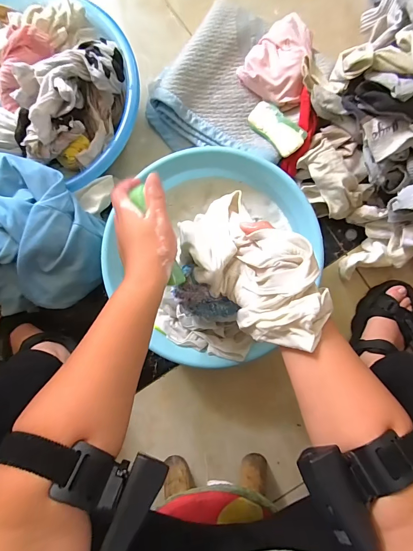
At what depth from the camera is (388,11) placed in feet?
1.547

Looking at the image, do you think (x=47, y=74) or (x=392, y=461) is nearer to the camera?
(x=392, y=461)

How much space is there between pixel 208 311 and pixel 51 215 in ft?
0.910

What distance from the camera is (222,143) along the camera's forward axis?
0.597m

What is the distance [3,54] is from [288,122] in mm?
493

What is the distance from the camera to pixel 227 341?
0.505 meters

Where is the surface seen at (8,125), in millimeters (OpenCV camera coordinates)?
(-357, -270, 561)

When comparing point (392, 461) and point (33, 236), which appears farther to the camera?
point (33, 236)

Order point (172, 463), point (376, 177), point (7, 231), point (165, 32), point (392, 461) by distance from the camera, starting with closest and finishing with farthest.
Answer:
1. point (392, 461)
2. point (7, 231)
3. point (376, 177)
4. point (172, 463)
5. point (165, 32)

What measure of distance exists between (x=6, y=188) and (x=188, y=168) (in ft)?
0.960

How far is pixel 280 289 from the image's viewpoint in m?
0.305

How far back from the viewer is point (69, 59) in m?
0.499

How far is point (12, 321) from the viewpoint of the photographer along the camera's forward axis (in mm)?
567

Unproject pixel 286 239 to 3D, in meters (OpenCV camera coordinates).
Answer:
(0.079, -0.035, 0.307)

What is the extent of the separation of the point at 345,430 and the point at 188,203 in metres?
0.424

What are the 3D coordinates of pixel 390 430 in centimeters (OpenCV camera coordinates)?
(15.6, 13.1, 26.4)

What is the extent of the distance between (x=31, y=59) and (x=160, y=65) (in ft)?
0.846

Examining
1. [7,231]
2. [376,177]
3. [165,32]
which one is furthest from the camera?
[165,32]

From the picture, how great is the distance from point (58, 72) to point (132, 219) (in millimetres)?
355

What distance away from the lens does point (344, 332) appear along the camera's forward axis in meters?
0.609

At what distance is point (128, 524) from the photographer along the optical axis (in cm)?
23.1

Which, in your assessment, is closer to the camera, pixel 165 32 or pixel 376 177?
pixel 376 177

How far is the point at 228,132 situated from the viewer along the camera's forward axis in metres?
0.601
